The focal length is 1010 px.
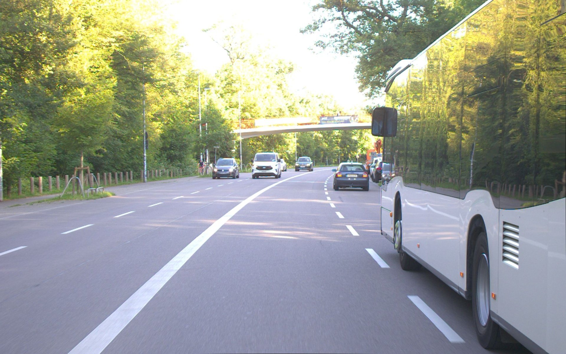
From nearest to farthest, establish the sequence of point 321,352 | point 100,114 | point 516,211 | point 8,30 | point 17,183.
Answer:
point 516,211 → point 321,352 → point 8,30 → point 100,114 → point 17,183

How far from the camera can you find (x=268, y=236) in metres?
19.6

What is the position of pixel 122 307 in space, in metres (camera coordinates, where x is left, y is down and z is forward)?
(1.64, 1.37, 10.45)

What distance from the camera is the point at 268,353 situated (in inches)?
315

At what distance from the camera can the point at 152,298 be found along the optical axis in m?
11.0

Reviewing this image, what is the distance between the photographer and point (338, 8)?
5516cm

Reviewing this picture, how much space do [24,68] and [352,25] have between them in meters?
26.1

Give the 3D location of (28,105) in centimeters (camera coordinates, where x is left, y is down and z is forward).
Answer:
(894, -241, 3581)

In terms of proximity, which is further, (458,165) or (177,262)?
(177,262)

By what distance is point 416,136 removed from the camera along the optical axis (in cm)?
1317

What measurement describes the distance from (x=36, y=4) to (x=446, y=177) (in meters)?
28.2

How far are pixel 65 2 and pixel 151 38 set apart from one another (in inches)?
1104

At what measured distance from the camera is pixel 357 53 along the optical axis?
53.5 m

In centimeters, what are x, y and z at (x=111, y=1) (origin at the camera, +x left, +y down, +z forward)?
(1067, -1071, 6356)

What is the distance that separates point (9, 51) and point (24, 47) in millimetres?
1393

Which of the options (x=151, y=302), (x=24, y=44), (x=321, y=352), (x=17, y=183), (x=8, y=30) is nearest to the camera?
(x=321, y=352)

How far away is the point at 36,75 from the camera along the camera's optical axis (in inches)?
1495

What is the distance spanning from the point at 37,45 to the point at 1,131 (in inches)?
135

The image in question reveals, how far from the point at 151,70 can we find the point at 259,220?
142 feet

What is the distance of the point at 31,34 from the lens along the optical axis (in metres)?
36.1

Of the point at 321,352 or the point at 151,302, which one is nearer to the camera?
the point at 321,352

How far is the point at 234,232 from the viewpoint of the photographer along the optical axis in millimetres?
20338

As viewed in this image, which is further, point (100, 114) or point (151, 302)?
point (100, 114)
